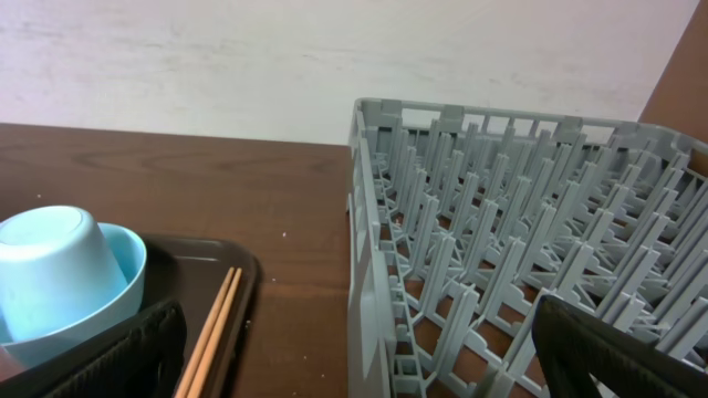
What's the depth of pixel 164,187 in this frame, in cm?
approximately 45.2 centimeters
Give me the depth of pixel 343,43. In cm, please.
approximately 53.4 centimeters
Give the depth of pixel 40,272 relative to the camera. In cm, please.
approximately 21.4 centimeters
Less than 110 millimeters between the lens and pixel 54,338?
no
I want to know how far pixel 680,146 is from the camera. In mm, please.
approximately 504 millimeters
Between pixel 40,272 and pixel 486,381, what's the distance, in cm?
approximately 29.7 centimeters
